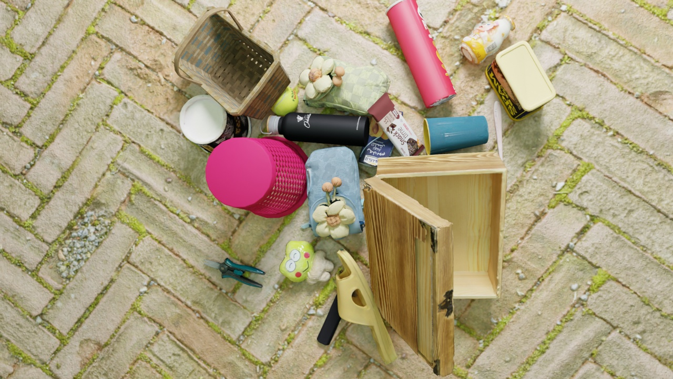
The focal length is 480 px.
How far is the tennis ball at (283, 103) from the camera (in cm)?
104.9
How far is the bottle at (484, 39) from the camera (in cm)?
98.9
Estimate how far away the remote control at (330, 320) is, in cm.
105.5
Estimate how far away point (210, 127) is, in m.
0.992
